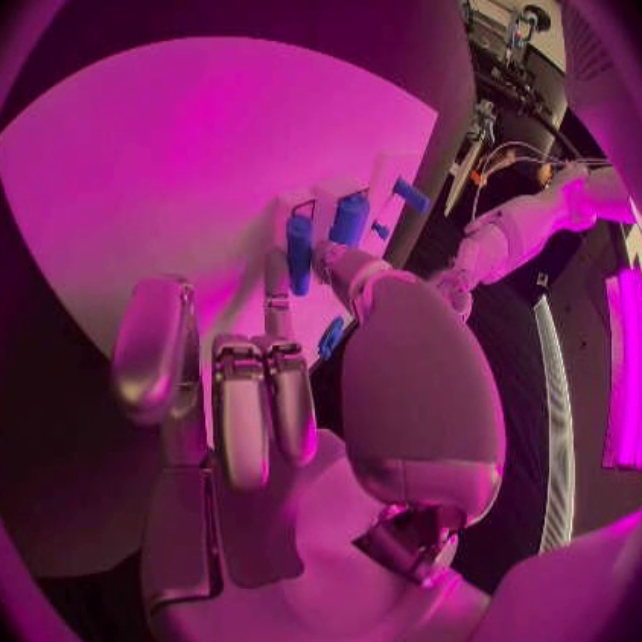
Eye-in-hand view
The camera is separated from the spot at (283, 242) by 127 mm.
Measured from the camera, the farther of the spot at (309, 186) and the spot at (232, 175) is the spot at (309, 186).
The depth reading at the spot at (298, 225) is 110 mm.
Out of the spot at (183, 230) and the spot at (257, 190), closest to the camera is the spot at (183, 230).
